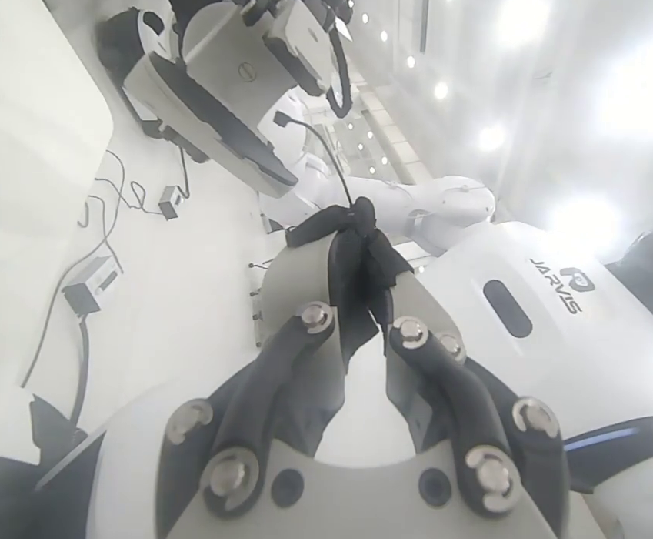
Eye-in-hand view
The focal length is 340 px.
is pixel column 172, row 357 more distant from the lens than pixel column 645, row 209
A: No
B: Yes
A

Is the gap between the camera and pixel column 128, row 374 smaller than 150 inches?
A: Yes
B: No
A

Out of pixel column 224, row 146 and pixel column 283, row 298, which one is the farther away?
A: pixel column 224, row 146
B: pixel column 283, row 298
A

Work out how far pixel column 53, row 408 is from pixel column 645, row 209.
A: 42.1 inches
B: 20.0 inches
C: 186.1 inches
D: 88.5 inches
C

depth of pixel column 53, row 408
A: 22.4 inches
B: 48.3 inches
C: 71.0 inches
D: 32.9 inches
D

